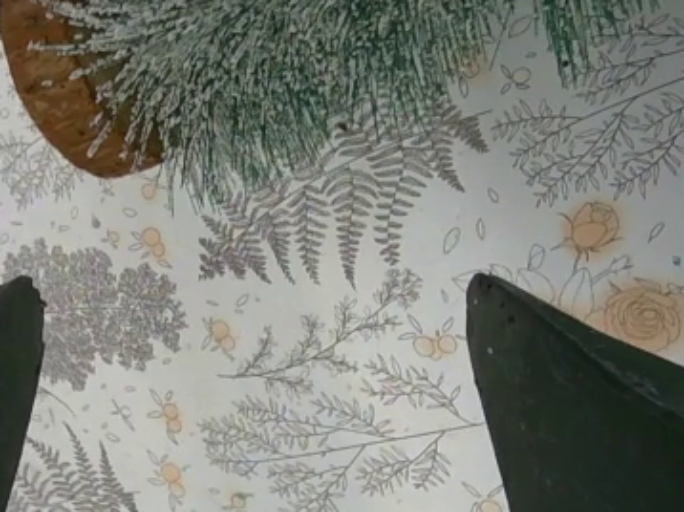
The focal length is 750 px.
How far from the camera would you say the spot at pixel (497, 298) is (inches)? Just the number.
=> 5.5
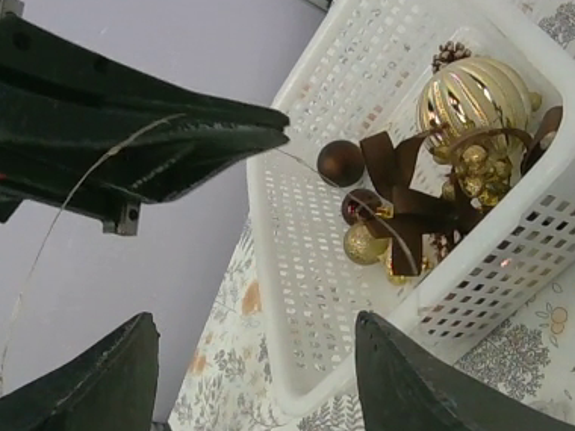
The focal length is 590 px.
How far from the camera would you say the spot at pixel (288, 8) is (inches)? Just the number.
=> 37.0
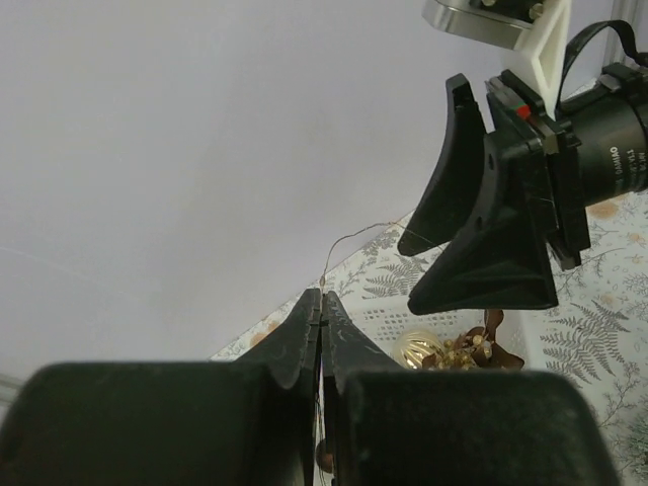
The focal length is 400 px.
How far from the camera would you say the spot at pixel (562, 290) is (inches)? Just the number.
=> 23.6
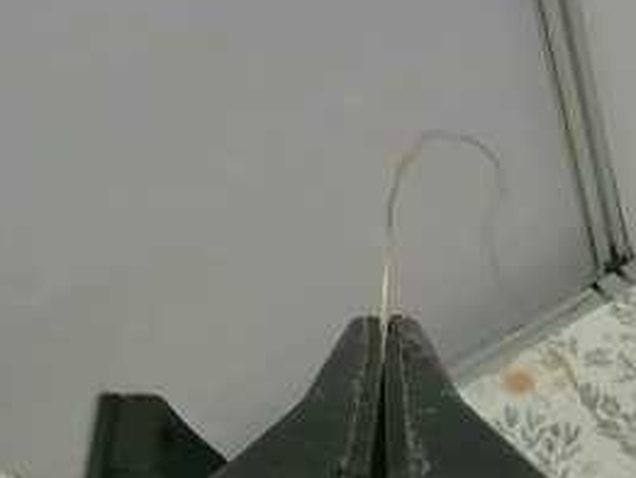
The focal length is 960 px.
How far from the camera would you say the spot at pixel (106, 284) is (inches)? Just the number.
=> 31.3
